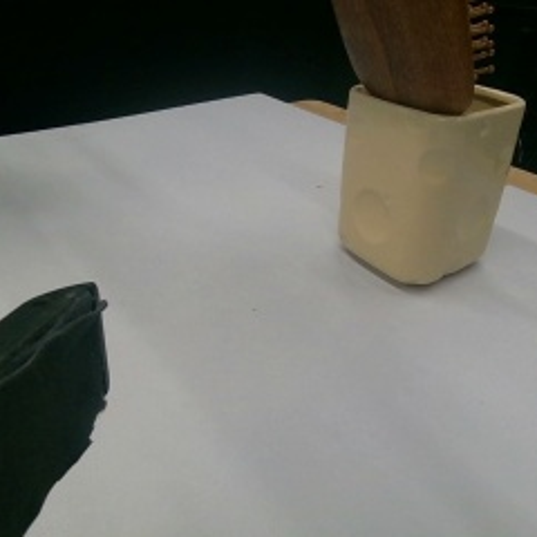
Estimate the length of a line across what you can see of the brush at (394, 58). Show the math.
True span: about 6.4 cm
Edges: (350, 58), (473, 58)
Apparent span = 473 - 350 = 123 px
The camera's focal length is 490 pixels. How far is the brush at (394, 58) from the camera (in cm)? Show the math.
Depth = focal length * true span / apparent span = 490 * 6.4 / 123 = 25.5 cm
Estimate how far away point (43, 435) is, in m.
0.07
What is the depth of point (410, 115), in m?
0.25
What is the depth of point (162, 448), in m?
0.21
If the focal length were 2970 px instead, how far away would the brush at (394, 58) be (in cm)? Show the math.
Depth = focal length * true span / apparent span = 2970 * 6.4 / 123 = 154.5 cm
